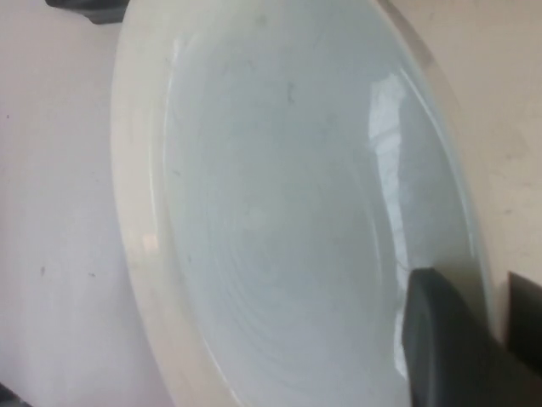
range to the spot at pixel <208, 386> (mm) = 226
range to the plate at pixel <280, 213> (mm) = 189
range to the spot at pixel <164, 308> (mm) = 237
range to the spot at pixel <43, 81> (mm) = 481
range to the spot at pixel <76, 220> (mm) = 447
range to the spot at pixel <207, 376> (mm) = 228
